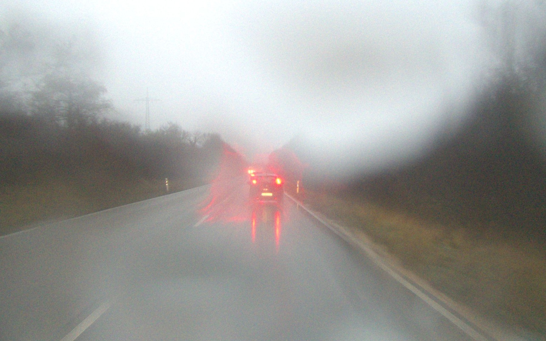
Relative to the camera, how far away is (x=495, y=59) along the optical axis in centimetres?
1925

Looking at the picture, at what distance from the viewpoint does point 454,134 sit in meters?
19.3

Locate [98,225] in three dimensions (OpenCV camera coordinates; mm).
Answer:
(-4808, 1439, 14202)

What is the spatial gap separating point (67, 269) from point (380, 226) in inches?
379

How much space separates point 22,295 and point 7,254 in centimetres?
312

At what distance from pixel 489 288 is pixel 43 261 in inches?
268

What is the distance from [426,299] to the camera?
6630mm

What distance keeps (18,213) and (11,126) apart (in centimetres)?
539

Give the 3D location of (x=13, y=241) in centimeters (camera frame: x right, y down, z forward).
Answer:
(-562, 146, 1117)

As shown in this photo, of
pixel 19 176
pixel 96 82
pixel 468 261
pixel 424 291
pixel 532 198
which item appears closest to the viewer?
pixel 424 291

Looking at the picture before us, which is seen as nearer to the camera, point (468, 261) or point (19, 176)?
point (468, 261)

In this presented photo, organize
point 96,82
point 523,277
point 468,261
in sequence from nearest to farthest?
point 523,277 → point 468,261 → point 96,82

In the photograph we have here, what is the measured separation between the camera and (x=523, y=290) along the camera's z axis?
693 cm

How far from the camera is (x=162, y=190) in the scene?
119 feet

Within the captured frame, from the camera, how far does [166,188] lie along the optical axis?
1424 inches

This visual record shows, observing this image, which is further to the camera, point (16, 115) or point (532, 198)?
point (16, 115)

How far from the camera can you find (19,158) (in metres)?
21.1

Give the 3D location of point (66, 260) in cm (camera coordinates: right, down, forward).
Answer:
(-349, 146, 874)

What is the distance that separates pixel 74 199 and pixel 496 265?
68.4ft

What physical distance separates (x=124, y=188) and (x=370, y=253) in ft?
90.9

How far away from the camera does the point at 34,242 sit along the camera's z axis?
35.1 ft

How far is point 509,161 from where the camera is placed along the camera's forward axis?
15163 mm

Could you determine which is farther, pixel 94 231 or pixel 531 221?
pixel 531 221
